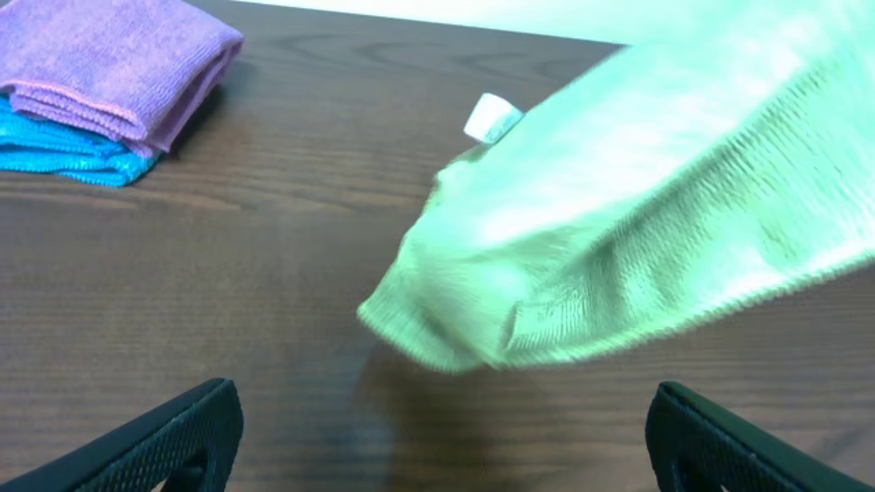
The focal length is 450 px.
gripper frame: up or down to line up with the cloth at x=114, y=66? Up.
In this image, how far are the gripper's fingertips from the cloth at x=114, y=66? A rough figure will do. 32cm.
